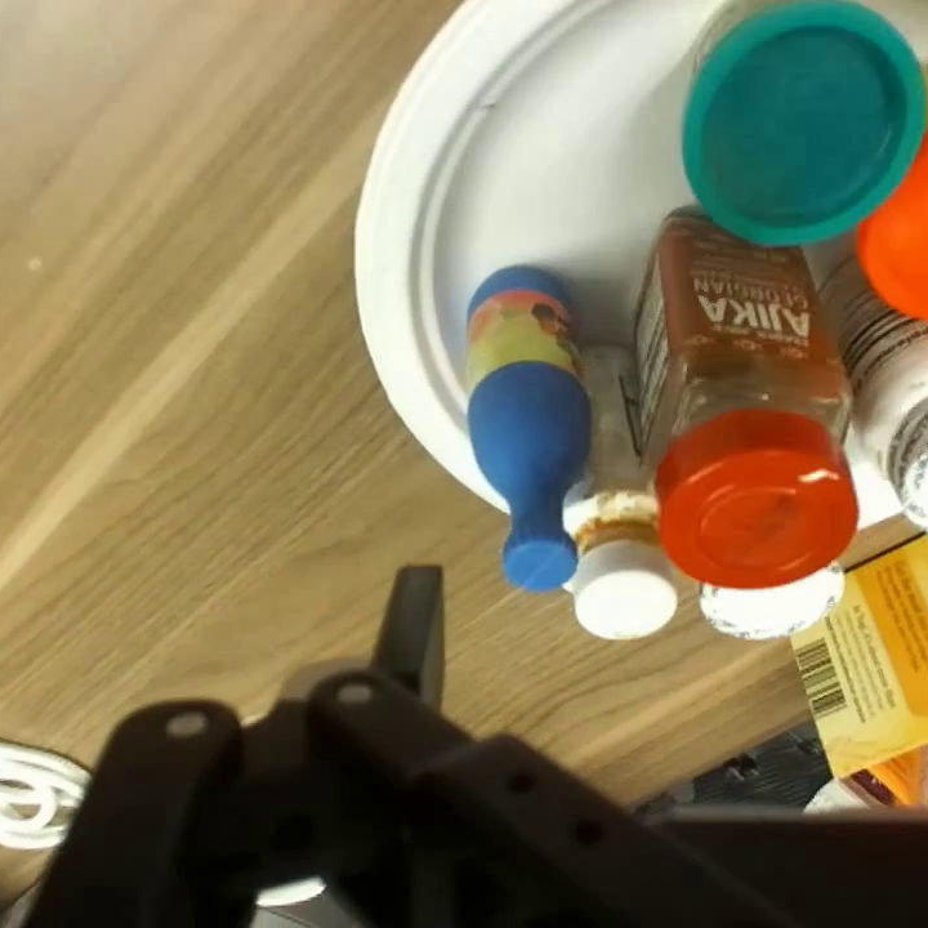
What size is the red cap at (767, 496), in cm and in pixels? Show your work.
Real span: about 4.1 cm
Opposite edges: (659, 515), (851, 483)
Apparent span = sqrt((851 - 659)^2 + (515 - 483)^2) = 195 px
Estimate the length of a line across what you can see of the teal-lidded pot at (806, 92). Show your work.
Real span: about 5.0 cm
Opposite edges: (683, 123), (924, 123)
Apparent span = 924 - 683 = 241 px
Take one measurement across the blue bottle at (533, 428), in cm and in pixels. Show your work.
Real span: about 3.1 cm
Opposite edges: (470, 431), (589, 427)
Apparent span = sqrt((589 - 470)^2 + (431 - 427)^2) = 119 px
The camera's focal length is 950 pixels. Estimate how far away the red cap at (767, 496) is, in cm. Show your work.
Distance from the camera = focal length * real span / apparent span = 950 * 4.1 / 195 = 20.0 cm
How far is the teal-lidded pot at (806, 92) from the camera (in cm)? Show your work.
Distance from the camera = focal length * real span / apparent span = 950 * 5.0 / 241 = 19.7 cm
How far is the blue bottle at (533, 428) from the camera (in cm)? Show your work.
Distance from the camera = focal length * real span / apparent span = 950 * 3.1 / 119 = 24.7 cm
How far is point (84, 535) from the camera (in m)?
0.360
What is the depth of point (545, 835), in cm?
8.4
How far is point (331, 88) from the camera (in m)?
0.249
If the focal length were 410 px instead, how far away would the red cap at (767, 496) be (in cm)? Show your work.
Distance from the camera = focal length * real span / apparent span = 410 * 4.1 / 195 = 8.6 cm
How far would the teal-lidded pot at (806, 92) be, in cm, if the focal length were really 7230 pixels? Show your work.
Distance from the camera = focal length * real span / apparent span = 7230 * 5.0 / 241 = 150.0 cm
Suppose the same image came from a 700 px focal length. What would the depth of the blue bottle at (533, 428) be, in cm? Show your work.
Distance from the camera = focal length * real span / apparent span = 700 * 3.1 / 119 = 18.2 cm
